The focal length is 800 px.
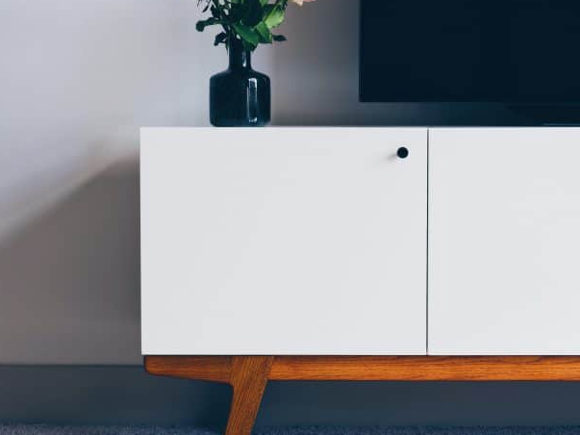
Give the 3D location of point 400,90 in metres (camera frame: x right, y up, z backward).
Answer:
(0.18, 0.21, -1.33)

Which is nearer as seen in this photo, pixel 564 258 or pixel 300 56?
pixel 564 258

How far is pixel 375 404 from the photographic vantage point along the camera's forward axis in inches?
58.5

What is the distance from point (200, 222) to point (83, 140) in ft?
1.43

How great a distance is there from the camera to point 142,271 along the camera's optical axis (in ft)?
3.79

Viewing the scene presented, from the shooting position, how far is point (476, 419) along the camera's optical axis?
1.48 m

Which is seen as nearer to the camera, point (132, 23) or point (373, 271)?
point (373, 271)

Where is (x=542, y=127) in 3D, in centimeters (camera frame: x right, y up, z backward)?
(36, 13, -115)

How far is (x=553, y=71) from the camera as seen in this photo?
51.2 inches

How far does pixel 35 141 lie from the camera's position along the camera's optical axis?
1479mm

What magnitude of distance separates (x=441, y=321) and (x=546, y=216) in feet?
0.70

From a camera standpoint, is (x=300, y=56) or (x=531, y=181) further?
(x=300, y=56)

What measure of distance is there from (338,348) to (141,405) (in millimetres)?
500

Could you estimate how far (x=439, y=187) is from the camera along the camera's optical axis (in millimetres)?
1149

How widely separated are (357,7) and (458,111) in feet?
0.86

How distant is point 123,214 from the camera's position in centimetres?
149

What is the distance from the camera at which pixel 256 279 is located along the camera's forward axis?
45.5 inches

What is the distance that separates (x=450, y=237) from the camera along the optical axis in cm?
115

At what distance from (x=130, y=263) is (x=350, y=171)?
21.3 inches

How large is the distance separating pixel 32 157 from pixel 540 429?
1.05 meters

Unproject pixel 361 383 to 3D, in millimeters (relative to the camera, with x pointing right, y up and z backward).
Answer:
(132, -307, -1488)
